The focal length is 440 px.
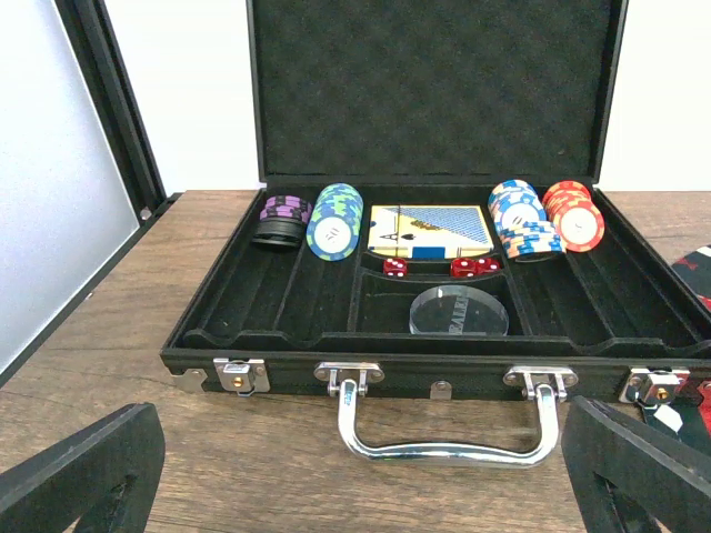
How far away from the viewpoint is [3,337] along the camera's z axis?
13.34 inches

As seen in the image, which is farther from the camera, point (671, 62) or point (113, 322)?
point (671, 62)

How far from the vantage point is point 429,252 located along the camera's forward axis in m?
0.320

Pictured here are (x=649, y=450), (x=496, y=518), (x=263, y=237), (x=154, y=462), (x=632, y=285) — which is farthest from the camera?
(x=263, y=237)

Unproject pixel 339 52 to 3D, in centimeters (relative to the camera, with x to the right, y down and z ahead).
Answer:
(-1.7, -17.9, 35.6)

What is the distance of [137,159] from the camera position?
45.1cm

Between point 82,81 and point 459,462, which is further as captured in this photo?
point 82,81

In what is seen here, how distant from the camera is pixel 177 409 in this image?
9.40 inches

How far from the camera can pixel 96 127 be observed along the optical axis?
16.27 inches

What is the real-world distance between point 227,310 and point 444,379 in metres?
0.146

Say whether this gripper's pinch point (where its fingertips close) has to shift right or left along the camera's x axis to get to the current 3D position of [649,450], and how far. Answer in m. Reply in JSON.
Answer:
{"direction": "right", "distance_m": 0.046}

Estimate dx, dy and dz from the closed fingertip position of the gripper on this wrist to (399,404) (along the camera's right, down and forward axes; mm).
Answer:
(21, 38, 140)

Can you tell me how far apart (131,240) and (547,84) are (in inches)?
17.50

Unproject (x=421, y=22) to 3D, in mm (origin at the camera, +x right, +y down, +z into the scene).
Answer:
(49, -197, 344)

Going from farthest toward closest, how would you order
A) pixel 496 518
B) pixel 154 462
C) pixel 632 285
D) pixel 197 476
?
1. pixel 632 285
2. pixel 197 476
3. pixel 496 518
4. pixel 154 462

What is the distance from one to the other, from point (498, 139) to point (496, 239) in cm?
10.2

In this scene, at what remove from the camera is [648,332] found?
0.810ft

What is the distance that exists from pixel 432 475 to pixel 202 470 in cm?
11.0

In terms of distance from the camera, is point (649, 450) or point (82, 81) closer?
point (649, 450)

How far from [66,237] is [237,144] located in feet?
0.605

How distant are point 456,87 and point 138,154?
1.061ft

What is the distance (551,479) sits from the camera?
7.79 inches

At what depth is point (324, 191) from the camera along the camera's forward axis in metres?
0.364

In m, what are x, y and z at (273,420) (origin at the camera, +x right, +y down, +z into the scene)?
(-0.046, 0.080, 0.230)

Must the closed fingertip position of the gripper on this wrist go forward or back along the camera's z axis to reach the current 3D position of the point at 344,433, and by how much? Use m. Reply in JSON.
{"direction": "forward", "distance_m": 0.109}

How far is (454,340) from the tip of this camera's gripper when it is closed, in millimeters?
130

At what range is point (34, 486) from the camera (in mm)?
61
